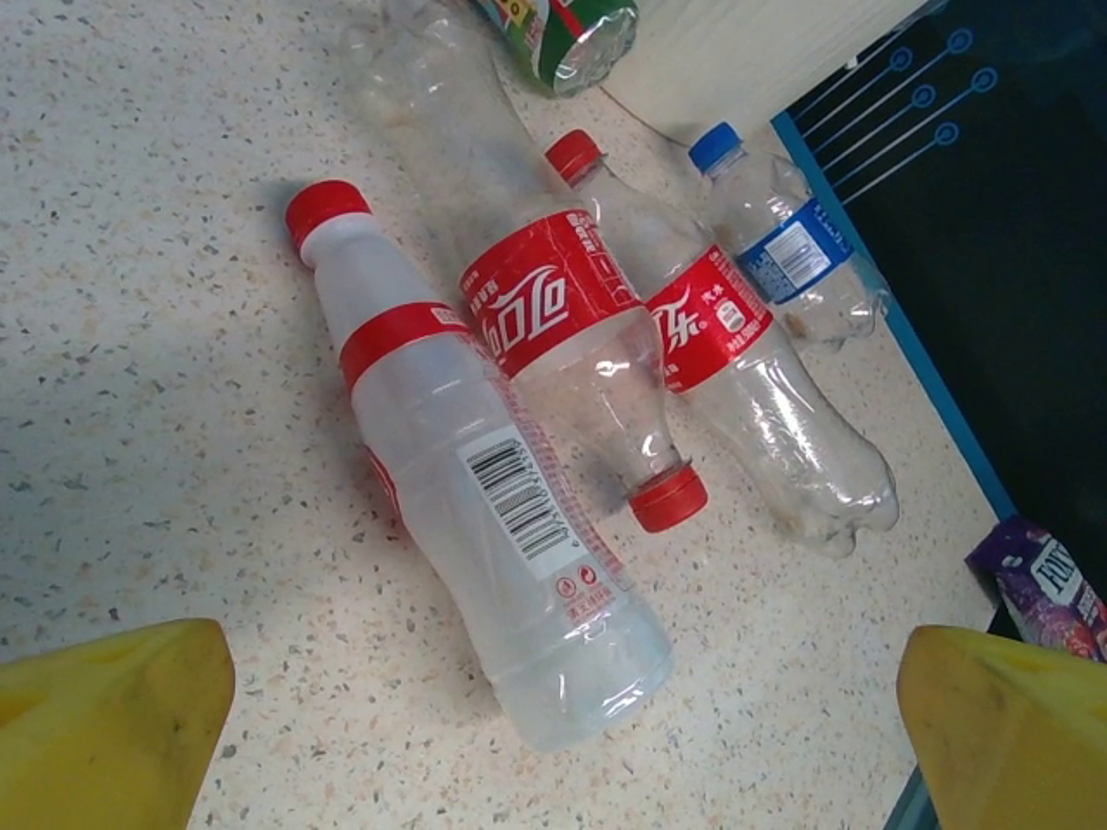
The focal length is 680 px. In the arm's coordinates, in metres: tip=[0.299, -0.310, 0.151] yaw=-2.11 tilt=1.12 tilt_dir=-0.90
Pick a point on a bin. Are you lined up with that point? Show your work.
Bin: pixel (744, 52)
Going straight down, the gripper lands at: (278, 729)
Offset right in the image: about 0.163 m
Offset up in the image: about 0.361 m
Image right, in the arm's axes = (cos(yaw), sin(yaw)) = (cos(-2.11), sin(-2.11)) = (-0.513, -0.858)
Image up, in the arm's axes = (-sin(yaw), cos(yaw)) = (0.858, -0.513)
Move = offset right * image right + offset up * image up = 0.163 * (-0.513, -0.858) + 0.361 * (0.858, -0.513) = (0.226, -0.325) m
Target = tip + move = (0.299, -0.310) + (0.226, -0.325) = (0.525, -0.635) m
Length of the move = sqrt(0.226^2 + (-0.325)^2) = 0.396 m
Lined up (within 0.02 m)? 0.396 >= 0.02, so no
